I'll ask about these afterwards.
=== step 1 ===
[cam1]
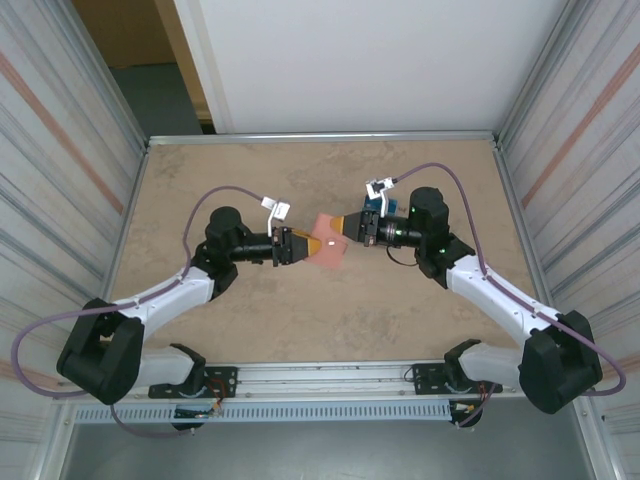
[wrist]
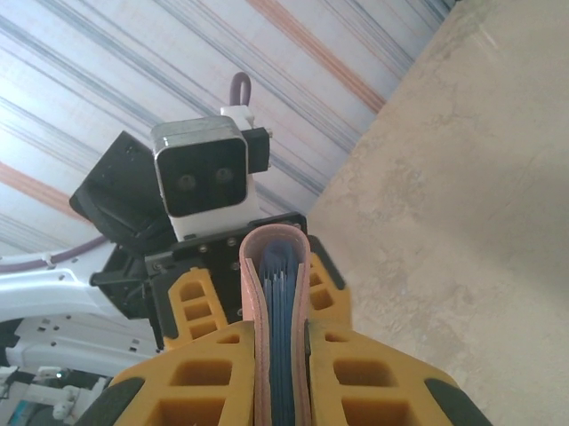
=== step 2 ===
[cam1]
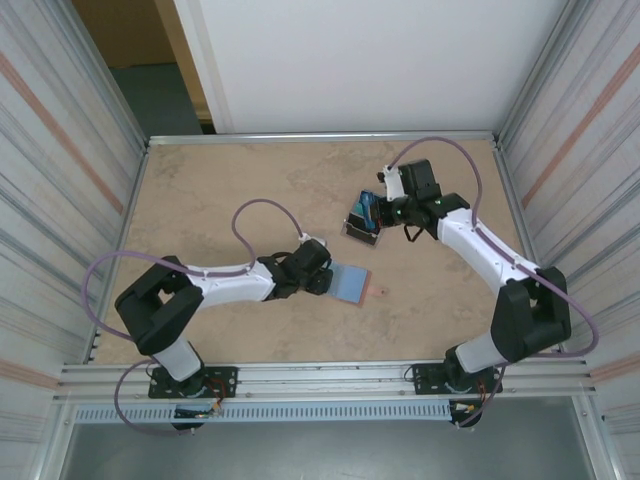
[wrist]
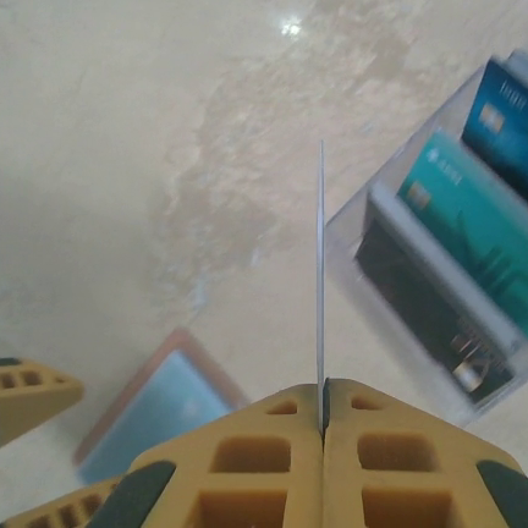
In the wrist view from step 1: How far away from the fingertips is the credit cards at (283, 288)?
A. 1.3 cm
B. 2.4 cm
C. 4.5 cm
A
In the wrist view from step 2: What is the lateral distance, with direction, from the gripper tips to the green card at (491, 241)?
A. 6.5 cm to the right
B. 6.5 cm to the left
A
